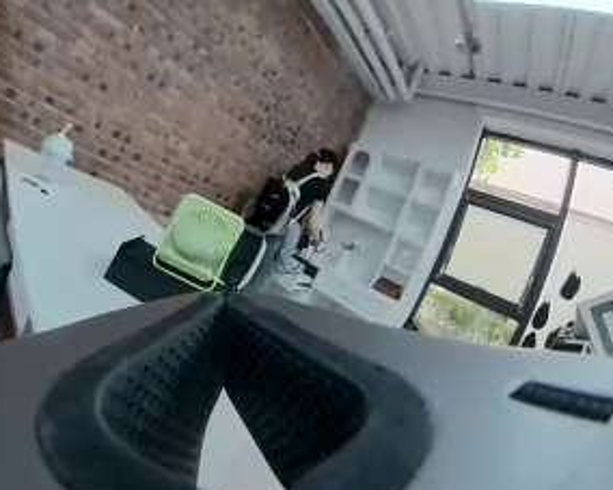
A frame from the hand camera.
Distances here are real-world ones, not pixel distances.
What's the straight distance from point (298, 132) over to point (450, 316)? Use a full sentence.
From point (298, 132) to point (450, 316) it is 236 cm.
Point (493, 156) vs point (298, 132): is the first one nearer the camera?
no
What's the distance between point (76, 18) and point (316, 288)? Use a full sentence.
Point (316, 288) lies at a distance from point (76, 18) of about 253 cm.
